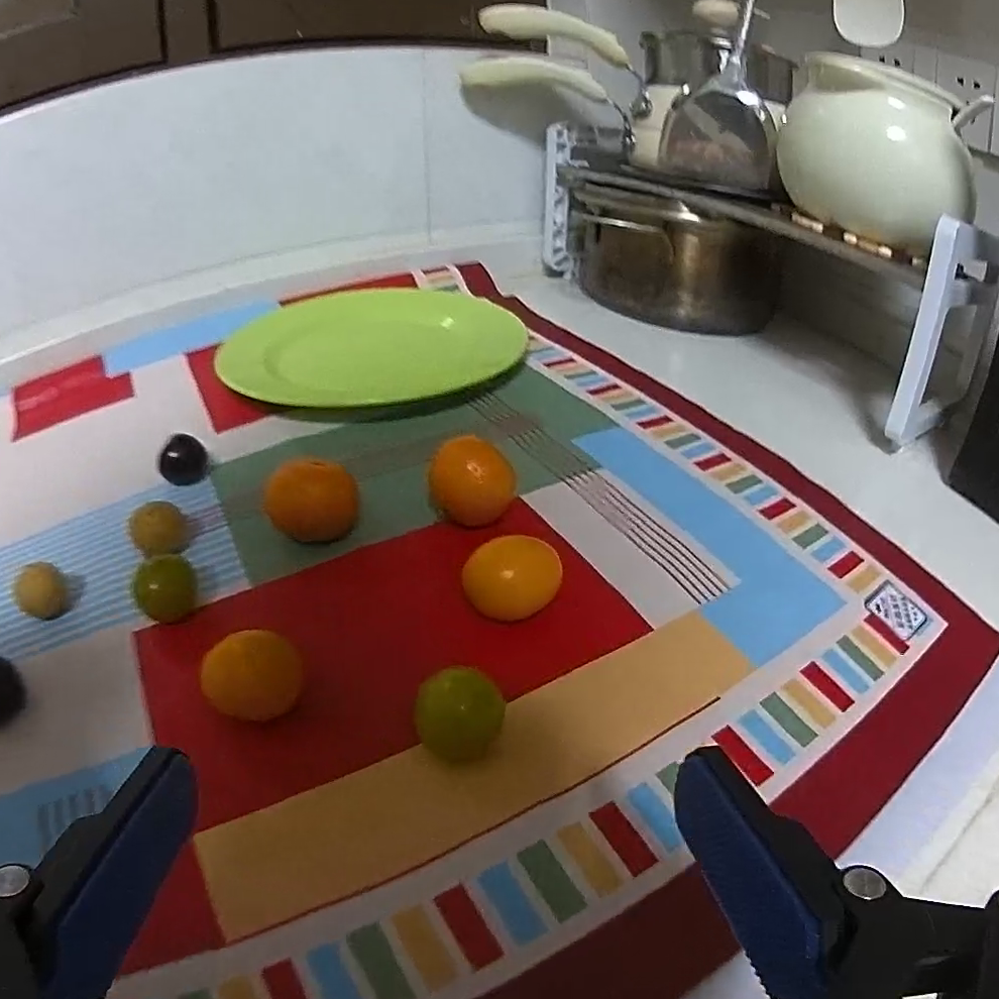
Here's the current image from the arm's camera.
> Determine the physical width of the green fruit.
2.8 centimeters
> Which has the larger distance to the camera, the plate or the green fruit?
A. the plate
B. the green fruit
A
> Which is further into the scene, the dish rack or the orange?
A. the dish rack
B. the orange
A
